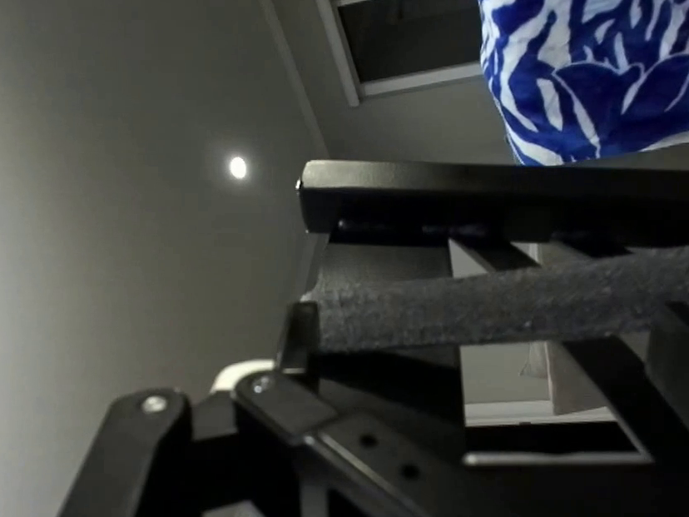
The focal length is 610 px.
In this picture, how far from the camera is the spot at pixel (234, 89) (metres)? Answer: Depth: 3.90 m.
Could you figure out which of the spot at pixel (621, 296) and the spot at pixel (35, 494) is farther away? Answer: The spot at pixel (35, 494), it's more distant.
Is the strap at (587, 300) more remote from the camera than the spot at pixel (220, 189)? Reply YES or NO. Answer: NO
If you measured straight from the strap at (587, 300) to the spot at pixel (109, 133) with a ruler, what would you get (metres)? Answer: The distance is about 2.85 m.
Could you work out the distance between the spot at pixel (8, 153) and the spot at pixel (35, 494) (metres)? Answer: 1.18 m or so.
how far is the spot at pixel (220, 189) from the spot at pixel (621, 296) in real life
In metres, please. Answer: Roughly 3.54 m.
